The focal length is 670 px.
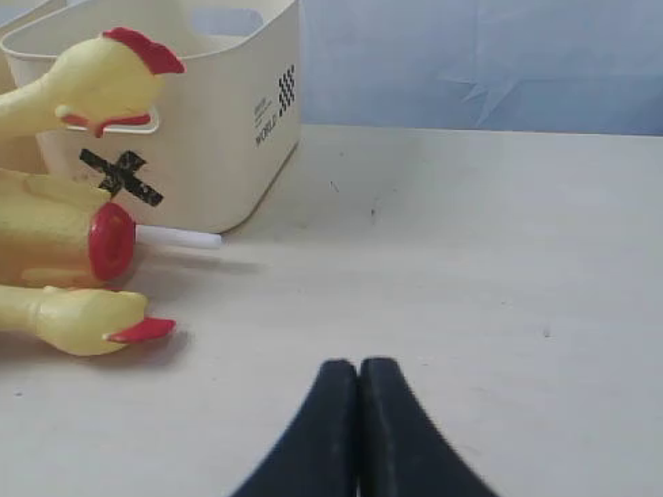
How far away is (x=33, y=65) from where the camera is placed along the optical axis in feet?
1.457

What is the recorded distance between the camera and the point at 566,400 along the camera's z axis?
36.4 centimetres

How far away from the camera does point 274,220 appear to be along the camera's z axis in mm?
536

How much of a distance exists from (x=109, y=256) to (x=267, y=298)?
104 mm

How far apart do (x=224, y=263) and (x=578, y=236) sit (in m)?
0.264

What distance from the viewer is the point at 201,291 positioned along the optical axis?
0.461 meters

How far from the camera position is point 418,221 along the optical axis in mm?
527

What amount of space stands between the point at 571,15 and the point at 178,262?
50.1 centimetres

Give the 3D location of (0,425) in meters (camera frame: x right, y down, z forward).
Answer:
(-0.176, 0.094, 0.370)

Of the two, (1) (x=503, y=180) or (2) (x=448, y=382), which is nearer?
(2) (x=448, y=382)

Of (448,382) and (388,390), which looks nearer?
(388,390)

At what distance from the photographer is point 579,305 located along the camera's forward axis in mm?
430

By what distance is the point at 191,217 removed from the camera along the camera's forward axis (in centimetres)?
49.9

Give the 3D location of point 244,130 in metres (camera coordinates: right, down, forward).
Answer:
(-0.063, -0.086, 0.486)

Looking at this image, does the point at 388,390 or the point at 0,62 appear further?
the point at 0,62

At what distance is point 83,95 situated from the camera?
372 millimetres

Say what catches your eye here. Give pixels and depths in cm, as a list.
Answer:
- thin white stick [178, 239]: 50.4 cm

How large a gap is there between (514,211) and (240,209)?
21.8 centimetres
